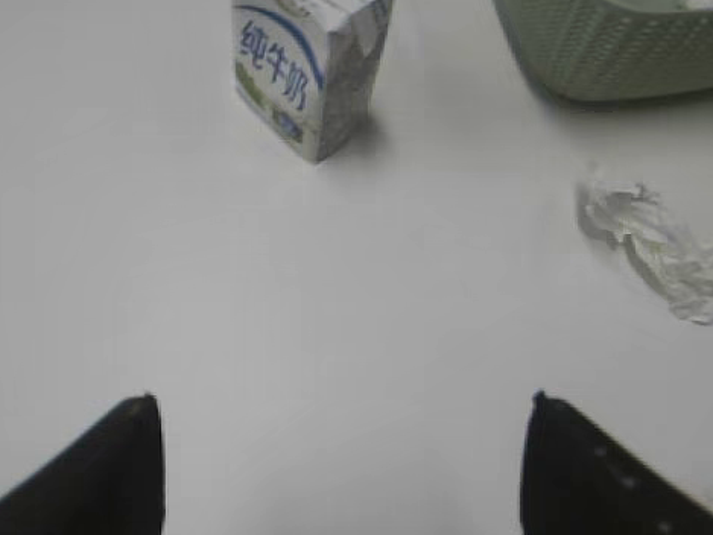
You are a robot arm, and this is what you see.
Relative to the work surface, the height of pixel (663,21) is 9.2 centimeters.
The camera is 33.5 centimeters above the work surface.
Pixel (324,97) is 5.7 centimeters above the work surface.
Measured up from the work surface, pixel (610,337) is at 0.0 centimeters.
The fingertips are 21.2 centimeters off the work surface.
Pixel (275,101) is 2.6 centimeters above the work surface.
